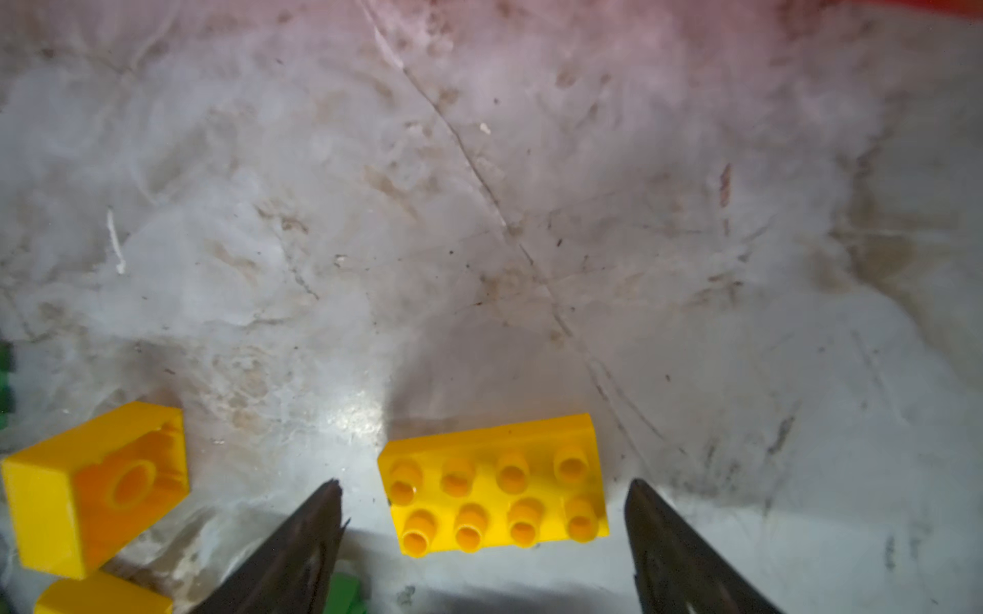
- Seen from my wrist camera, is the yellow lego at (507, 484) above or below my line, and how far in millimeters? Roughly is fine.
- 3 millimetres up.
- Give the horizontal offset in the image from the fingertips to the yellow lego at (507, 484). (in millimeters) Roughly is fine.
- 7 millimetres right.
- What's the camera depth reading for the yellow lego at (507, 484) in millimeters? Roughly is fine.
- 95 millimetres.
